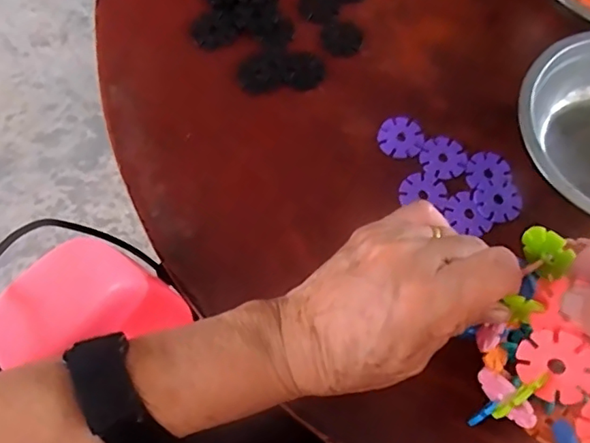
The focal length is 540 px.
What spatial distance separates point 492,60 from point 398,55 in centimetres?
6.9

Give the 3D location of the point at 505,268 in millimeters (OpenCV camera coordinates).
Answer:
(88, 20, 227)

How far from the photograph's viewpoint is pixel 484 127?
0.382 m

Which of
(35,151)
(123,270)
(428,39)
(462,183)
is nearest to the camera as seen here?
(123,270)

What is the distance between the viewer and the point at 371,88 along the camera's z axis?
15.46 inches

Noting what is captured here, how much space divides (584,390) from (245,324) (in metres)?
0.150

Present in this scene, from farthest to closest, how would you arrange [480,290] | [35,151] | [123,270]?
1. [35,151]
2. [123,270]
3. [480,290]

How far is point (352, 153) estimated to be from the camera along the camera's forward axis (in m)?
0.373

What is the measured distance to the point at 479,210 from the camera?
0.360 m

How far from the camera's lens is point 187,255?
0.341m

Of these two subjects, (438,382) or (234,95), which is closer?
(438,382)

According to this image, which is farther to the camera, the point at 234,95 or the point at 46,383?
the point at 234,95

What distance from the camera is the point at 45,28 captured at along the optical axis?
3.271ft

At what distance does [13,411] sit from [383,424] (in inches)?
7.68

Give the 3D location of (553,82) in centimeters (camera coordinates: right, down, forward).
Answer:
(17.5, -9.4, 36.9)

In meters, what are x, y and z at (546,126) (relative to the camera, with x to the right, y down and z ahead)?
(0.176, -0.067, 0.381)

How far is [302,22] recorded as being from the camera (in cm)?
40.7

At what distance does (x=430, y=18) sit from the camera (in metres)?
0.417

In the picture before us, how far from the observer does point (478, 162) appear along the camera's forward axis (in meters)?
0.374

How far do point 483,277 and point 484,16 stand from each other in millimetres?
270

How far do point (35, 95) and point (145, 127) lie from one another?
731mm

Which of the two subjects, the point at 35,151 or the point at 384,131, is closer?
the point at 384,131

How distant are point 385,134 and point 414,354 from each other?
0.184 metres
